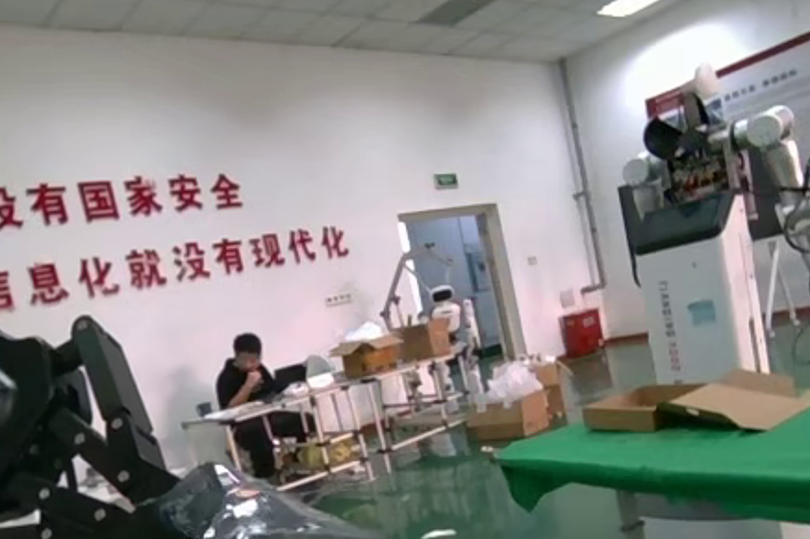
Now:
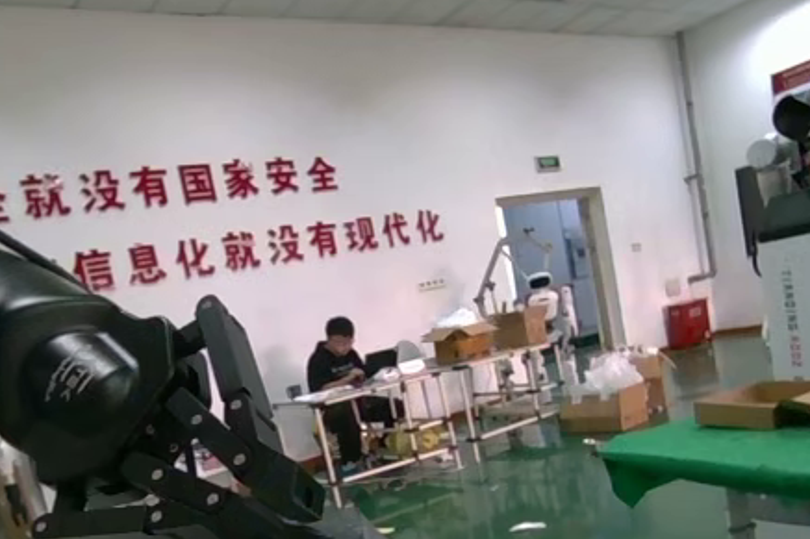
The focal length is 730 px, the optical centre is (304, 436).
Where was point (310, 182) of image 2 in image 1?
[214, 199]
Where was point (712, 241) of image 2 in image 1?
[601, 254]
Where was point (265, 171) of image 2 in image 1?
[169, 188]
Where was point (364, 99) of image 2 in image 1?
[265, 117]
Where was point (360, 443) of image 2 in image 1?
[273, 459]
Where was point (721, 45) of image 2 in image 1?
[600, 71]
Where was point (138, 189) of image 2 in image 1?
[36, 207]
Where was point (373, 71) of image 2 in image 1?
[273, 90]
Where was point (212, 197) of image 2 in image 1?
[114, 214]
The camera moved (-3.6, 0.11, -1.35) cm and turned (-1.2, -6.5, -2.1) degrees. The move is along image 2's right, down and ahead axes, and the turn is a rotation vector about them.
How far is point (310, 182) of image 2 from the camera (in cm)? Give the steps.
In image 1: (214, 199)
Lens distortion: small
With the camera's turn undone = (214, 199) rotated by (1.2, 6.5, 2.1) degrees = (306, 182)
Parallax in x = 306 − 310 = -4 px, too small to triangulate
Estimated depth ≈ 553.9 cm
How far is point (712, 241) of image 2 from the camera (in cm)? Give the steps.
In image 1: (601, 254)
Lens distortion: small
With the camera's turn undone = (601, 254) rotated by (1.2, 6.5, 2.1) degrees = (712, 240)
Parallax in y = 240 − 241 = -1 px, too small to triangulate
Estimated depth ≈ 701.5 cm
